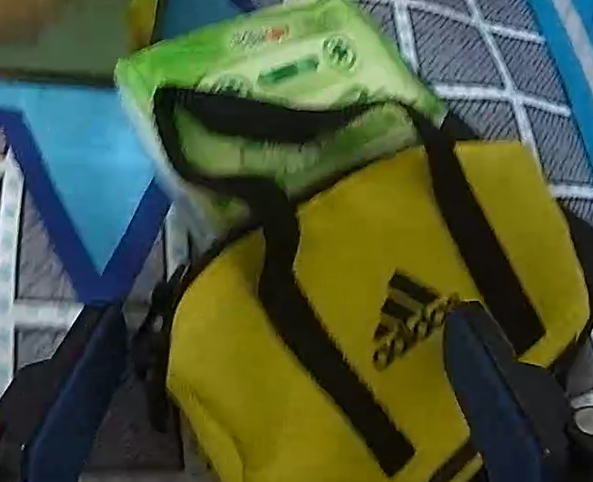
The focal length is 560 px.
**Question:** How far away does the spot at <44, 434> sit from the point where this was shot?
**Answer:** The camera is separated from the spot at <44, 434> by 7.4 centimetres.

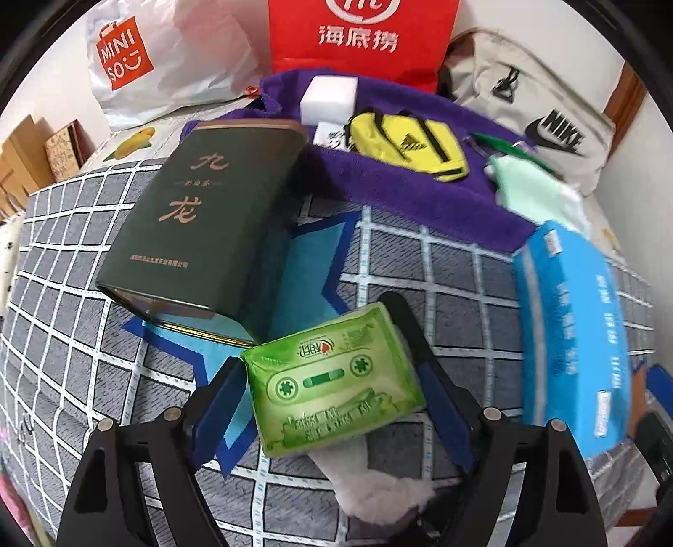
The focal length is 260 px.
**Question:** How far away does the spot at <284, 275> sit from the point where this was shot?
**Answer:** The camera is separated from the spot at <284, 275> by 15.1 centimetres.

